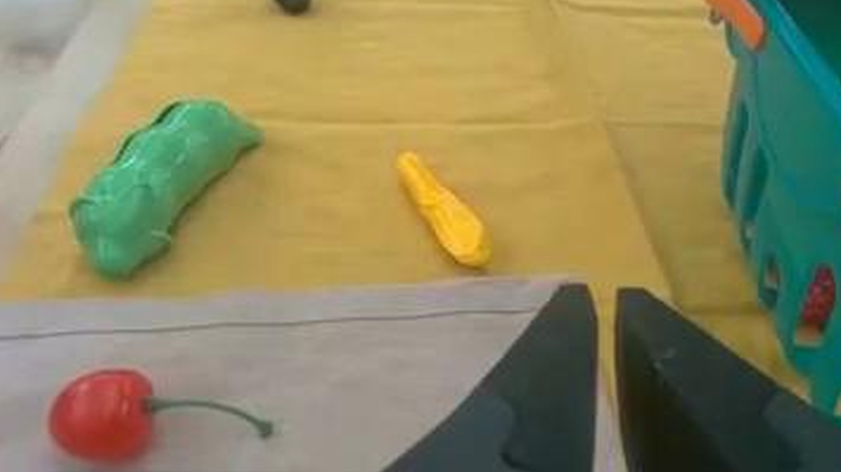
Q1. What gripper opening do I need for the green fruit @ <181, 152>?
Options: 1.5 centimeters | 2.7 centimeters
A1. 2.7 centimeters

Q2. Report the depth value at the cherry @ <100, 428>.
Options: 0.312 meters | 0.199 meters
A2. 0.199 meters

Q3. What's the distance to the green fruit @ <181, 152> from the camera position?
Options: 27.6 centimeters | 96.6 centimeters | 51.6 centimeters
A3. 27.6 centimeters

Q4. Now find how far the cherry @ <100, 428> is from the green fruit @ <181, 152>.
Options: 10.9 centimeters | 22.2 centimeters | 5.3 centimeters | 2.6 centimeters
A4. 10.9 centimeters

